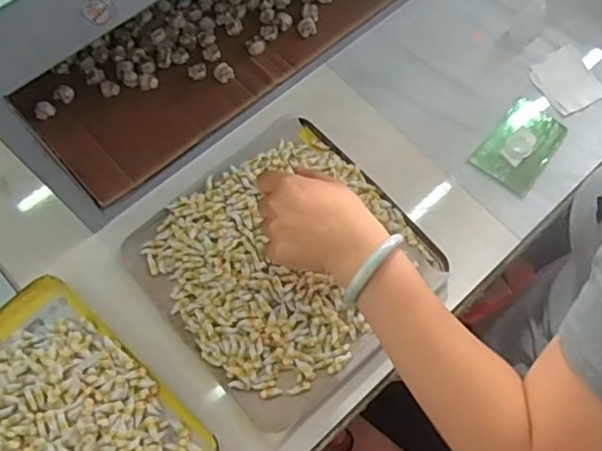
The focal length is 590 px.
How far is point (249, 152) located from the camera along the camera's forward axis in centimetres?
62.2

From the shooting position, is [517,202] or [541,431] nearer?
[541,431]

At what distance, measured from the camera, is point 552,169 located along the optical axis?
2.010ft

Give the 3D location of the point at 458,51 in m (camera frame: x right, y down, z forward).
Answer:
(0.182, -0.201, 0.673)

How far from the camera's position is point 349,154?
2.040ft

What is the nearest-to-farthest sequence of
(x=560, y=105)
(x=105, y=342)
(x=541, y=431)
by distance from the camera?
1. (x=541, y=431)
2. (x=105, y=342)
3. (x=560, y=105)

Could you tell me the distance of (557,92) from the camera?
651mm

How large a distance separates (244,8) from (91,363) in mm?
412

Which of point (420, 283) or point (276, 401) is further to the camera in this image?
point (276, 401)

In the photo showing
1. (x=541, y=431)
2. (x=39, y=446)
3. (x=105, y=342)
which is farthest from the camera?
(x=105, y=342)

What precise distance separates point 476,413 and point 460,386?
0.071 ft

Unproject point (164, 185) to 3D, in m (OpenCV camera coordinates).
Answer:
(-0.138, -0.041, 0.610)

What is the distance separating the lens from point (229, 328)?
54.4cm

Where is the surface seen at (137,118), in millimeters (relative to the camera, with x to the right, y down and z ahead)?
(-170, -112, 633)

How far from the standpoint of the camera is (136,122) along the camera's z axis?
2.075 ft

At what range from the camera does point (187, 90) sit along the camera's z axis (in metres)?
0.64

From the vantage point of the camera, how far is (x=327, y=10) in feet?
2.23

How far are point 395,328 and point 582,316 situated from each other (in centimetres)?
13.1

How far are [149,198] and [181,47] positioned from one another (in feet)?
0.58

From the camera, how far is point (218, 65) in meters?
0.65

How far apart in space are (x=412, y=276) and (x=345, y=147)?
0.746ft

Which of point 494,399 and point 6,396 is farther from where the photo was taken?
point 6,396

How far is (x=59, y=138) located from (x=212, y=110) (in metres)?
0.16
